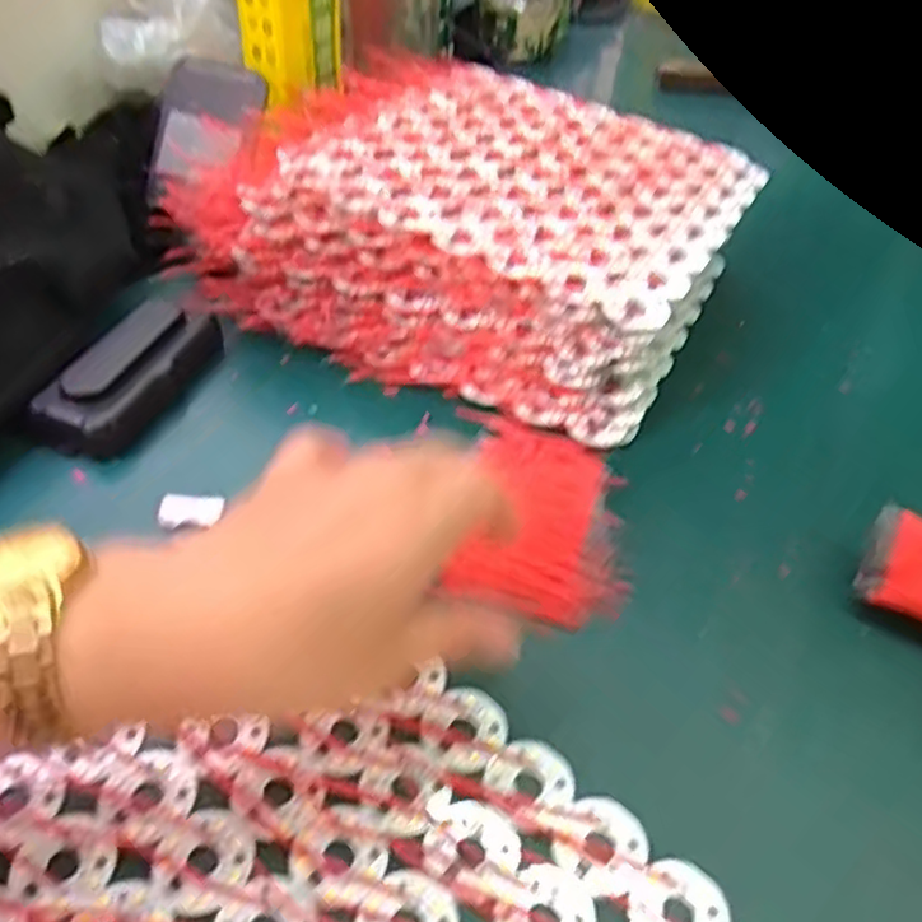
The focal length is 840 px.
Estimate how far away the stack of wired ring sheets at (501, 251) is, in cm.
50.5
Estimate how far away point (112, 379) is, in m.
0.408
